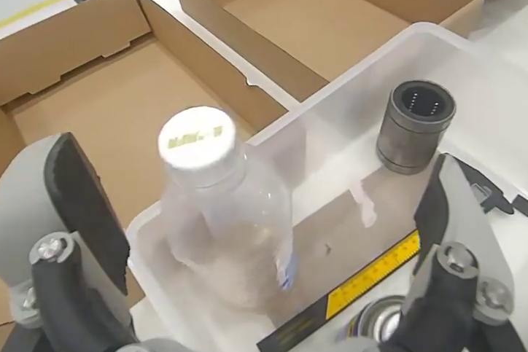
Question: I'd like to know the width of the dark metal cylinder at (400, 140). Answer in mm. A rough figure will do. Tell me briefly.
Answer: 46 mm

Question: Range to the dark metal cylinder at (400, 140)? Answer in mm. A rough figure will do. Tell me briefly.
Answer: I'd estimate 288 mm.

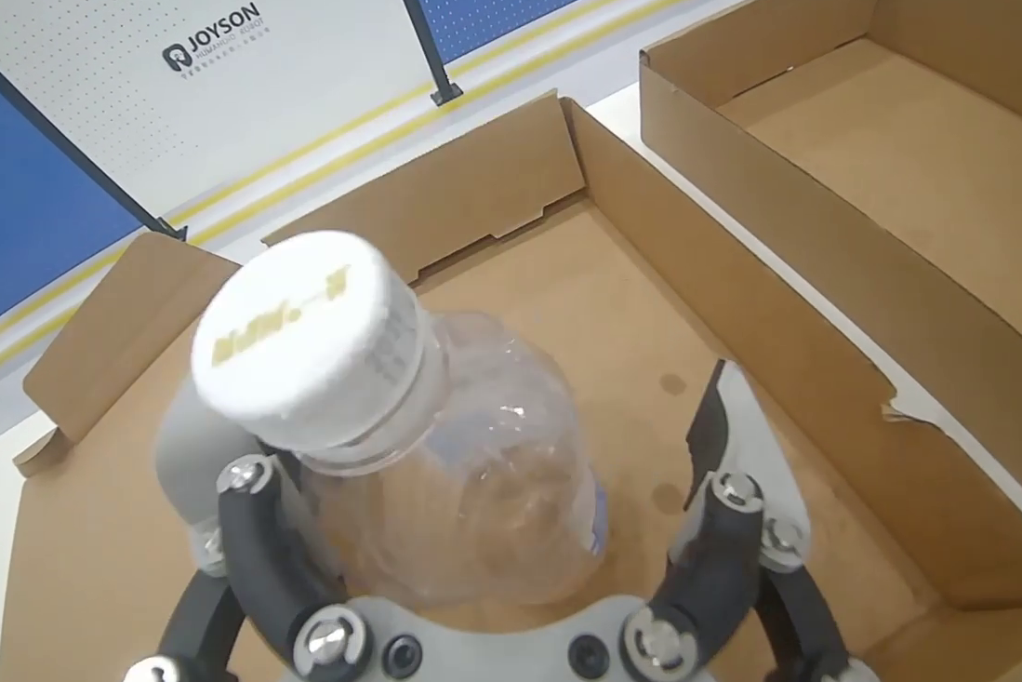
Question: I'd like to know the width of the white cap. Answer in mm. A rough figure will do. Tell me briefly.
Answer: 29 mm

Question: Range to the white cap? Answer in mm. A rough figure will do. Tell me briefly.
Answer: I'd estimate 54 mm.

